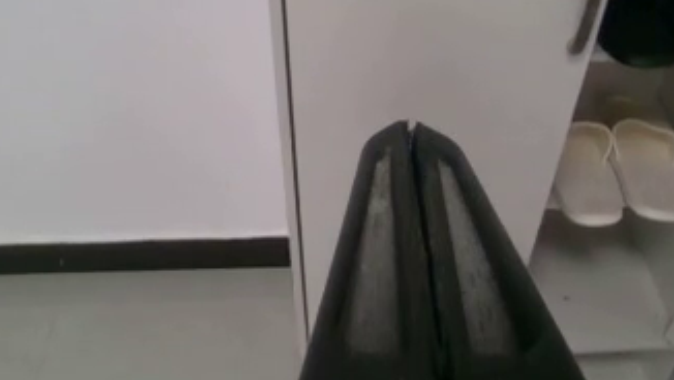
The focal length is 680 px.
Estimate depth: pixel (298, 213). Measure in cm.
That's 60.3 cm.
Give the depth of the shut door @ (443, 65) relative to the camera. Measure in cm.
Depth: 50.0 cm.
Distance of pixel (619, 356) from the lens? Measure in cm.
93.7 cm from the camera.
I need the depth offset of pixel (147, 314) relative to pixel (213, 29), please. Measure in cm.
I'd say 24.3 cm.
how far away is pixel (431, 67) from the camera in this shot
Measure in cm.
Somewhere near 50.1 cm.
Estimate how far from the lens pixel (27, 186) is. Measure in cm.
I'd say 94.6 cm.
